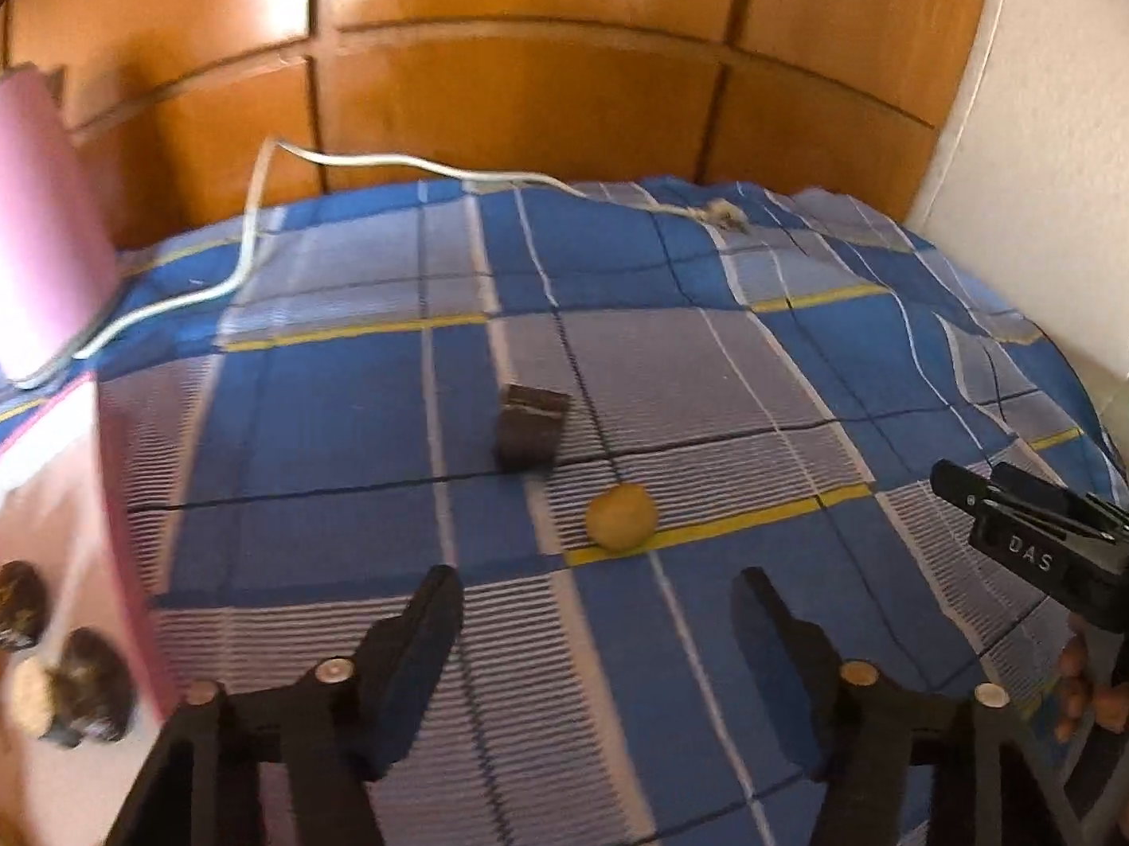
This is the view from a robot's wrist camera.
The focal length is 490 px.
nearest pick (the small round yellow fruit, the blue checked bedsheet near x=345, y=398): The small round yellow fruit.
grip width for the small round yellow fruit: 2.9 cm.
